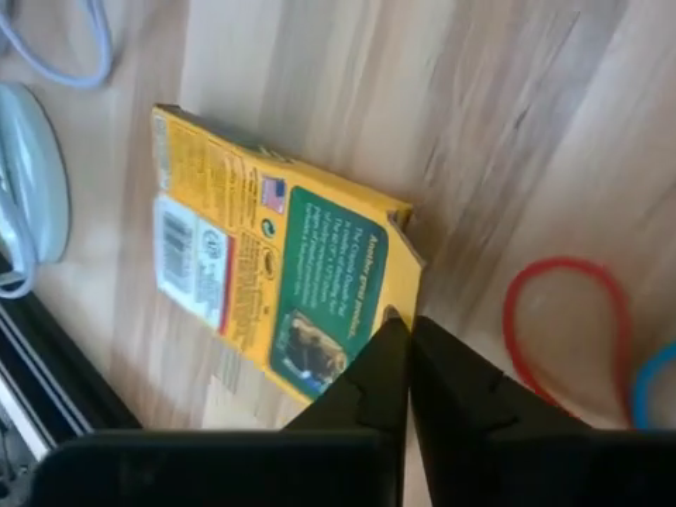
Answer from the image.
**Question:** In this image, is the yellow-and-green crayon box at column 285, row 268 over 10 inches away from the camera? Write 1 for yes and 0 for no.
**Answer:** 0

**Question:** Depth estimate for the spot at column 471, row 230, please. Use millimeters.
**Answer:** That's 107 millimeters.

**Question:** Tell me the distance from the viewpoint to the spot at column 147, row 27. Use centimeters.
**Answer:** Roughly 17.8 centimeters from the viewpoint.

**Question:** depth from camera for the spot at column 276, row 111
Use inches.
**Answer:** 5.6 inches.

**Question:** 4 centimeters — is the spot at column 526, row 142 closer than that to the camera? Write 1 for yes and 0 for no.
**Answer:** 0

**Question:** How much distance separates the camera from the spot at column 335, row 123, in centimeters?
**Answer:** Roughly 12.7 centimeters from the viewpoint.

